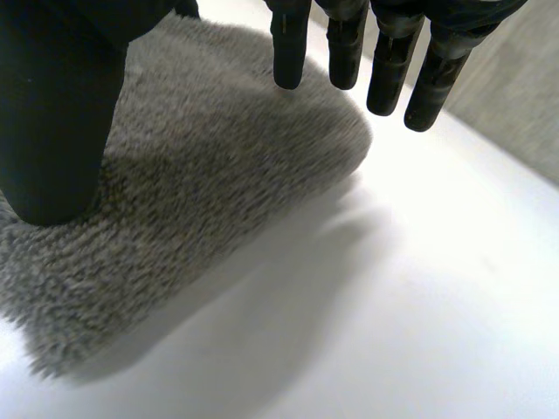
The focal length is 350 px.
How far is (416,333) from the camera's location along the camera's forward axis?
0.842 feet

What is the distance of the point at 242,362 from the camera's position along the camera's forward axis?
8.25 inches

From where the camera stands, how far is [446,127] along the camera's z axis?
0.526m

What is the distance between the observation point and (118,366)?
19.2cm

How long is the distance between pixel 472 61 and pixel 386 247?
1.318ft

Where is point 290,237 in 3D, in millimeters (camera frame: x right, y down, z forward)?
(11, 25, 282)

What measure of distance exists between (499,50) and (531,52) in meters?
0.041

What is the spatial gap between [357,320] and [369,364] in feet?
0.100

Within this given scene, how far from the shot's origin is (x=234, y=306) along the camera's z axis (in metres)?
0.232

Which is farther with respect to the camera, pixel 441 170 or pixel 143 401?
pixel 441 170

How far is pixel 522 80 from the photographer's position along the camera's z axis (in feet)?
1.603

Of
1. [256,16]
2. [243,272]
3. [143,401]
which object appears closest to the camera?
[143,401]

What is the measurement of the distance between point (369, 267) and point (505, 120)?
0.396 meters

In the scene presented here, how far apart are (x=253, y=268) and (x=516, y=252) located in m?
0.284

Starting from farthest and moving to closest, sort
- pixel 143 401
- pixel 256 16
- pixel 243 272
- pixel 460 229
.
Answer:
pixel 256 16 > pixel 460 229 > pixel 243 272 > pixel 143 401

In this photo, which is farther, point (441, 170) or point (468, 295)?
point (441, 170)

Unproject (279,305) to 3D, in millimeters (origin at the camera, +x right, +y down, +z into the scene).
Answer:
(2, 70, 241)

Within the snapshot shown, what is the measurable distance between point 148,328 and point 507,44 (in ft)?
1.931

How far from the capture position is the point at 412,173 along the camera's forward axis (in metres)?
0.399

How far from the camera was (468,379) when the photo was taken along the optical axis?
0.802 feet

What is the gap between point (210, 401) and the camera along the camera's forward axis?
19.4cm

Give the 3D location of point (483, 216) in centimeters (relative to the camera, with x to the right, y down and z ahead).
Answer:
(23.0, 1.1, 37.9)
